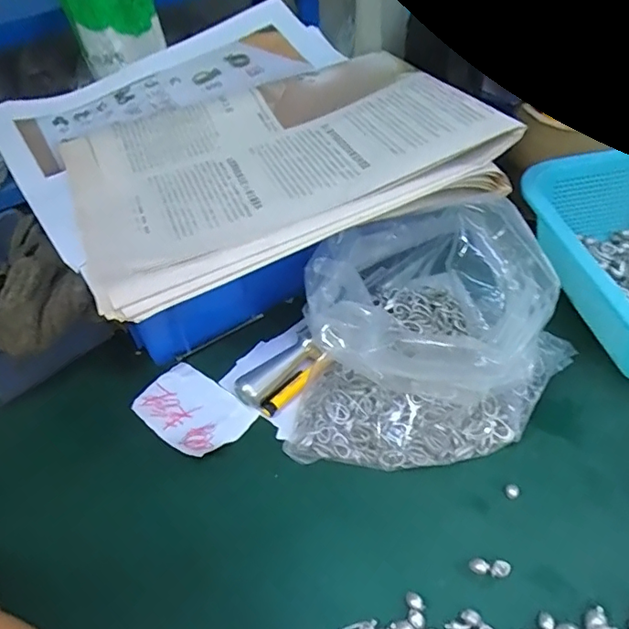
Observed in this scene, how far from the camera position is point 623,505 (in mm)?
307

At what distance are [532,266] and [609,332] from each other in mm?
93

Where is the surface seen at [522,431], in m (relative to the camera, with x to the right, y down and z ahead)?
(0.130, 0.073, 0.333)

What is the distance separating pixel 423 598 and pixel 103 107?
427 millimetres

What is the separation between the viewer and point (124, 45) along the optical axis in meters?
1.310

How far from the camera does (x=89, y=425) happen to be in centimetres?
36.1

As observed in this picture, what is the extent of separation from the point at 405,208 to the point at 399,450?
0.494ft

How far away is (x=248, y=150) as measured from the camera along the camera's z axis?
0.378 metres

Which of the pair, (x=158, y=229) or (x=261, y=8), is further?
(x=261, y=8)

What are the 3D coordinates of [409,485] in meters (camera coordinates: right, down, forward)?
(0.057, 0.103, 0.319)

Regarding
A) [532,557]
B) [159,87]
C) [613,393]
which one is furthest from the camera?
[159,87]

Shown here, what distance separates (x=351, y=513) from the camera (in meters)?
0.312

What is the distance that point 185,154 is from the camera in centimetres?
38.3

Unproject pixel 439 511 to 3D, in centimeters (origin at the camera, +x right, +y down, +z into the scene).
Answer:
(7.3, 11.5, 30.9)

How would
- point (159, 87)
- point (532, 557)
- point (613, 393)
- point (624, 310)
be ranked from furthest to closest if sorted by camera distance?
point (159, 87) > point (613, 393) > point (624, 310) > point (532, 557)

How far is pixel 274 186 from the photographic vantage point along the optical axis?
34.5 centimetres

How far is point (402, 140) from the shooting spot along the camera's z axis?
0.349 metres

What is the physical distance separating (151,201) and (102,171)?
0.052m

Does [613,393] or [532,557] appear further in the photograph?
[613,393]

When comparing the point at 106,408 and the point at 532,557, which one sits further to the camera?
the point at 106,408

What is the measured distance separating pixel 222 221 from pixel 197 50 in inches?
9.45

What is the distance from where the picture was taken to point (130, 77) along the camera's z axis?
0.454 meters

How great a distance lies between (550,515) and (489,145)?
0.226 metres
